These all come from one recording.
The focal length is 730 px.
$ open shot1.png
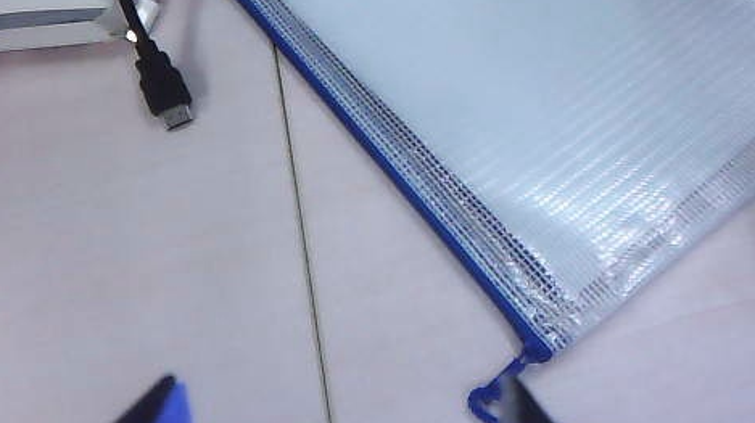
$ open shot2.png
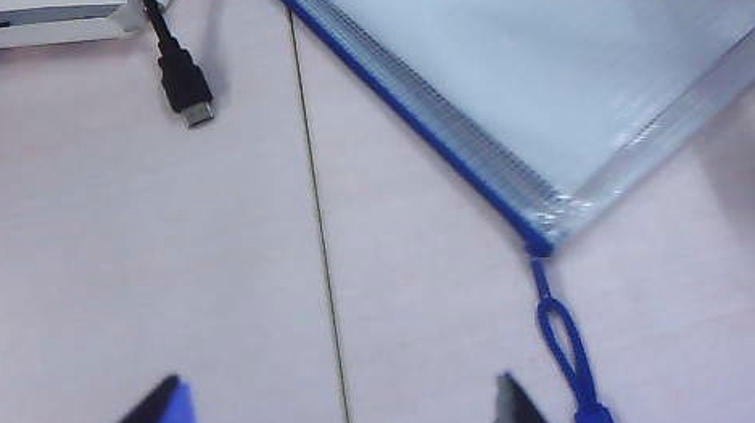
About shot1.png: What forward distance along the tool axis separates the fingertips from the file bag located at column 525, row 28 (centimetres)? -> 29.3 cm
